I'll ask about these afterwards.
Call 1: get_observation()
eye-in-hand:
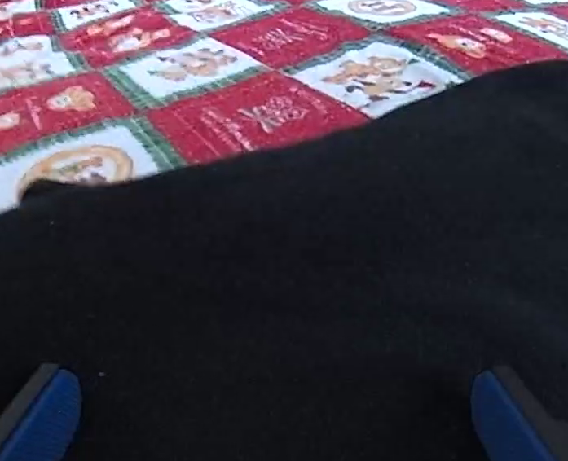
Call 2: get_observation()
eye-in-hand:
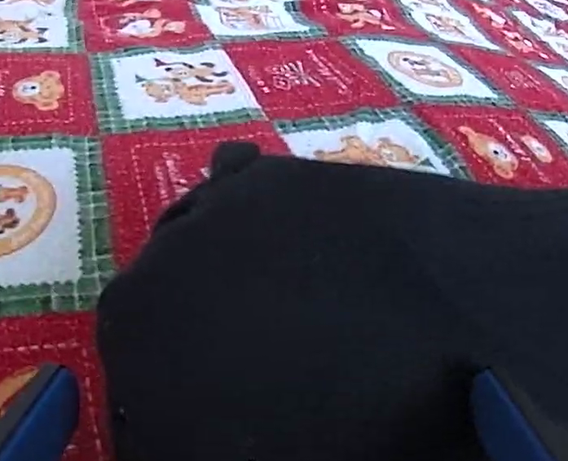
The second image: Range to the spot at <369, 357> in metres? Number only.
0.115
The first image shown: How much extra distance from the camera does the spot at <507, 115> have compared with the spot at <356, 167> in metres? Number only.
0.026
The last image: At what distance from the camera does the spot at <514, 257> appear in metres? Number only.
0.144
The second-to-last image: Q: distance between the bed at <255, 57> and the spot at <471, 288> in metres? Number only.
0.223
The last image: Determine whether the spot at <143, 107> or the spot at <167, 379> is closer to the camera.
spot at <167, 379>
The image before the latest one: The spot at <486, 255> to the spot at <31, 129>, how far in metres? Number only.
0.222
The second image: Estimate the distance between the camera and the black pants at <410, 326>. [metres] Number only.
0.121
